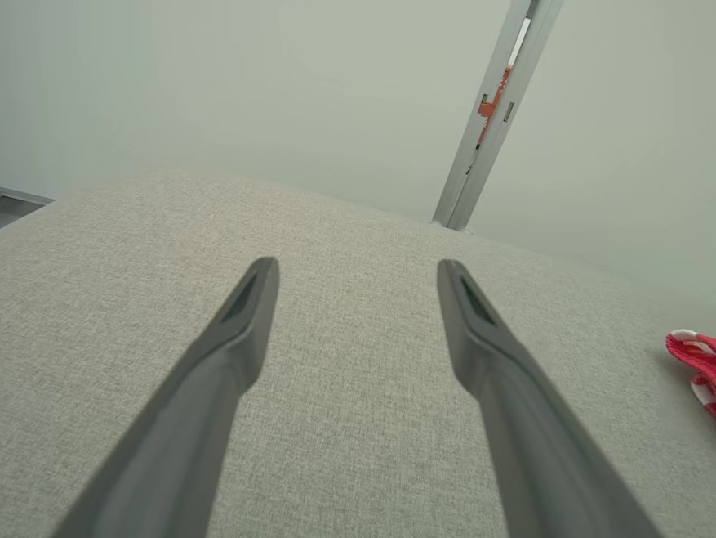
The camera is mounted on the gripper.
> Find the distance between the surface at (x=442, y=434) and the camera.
approximately 9.4 inches
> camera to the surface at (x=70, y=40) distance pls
approximately 26.9 inches
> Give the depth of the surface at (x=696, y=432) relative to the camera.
approximately 11.3 inches
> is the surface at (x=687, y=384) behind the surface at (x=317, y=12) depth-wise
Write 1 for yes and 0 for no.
0
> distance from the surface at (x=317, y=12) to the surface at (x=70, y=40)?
approximately 18.3 inches
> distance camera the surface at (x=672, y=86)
approximately 26.6 inches
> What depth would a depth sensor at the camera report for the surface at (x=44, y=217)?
approximately 13.4 inches
